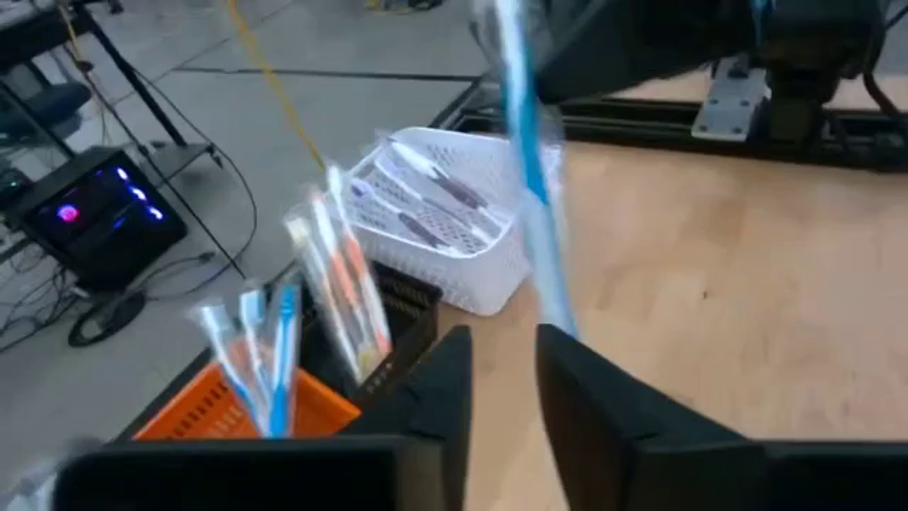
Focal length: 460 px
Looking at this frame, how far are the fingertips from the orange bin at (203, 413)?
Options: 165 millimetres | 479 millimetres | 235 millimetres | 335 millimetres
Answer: 335 millimetres
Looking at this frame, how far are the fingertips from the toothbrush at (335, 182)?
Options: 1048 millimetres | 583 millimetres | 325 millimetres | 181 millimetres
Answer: 325 millimetres
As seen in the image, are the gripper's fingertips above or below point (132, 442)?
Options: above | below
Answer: above
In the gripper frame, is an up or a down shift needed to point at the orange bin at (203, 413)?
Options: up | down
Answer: down
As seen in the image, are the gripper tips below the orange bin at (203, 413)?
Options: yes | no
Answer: no
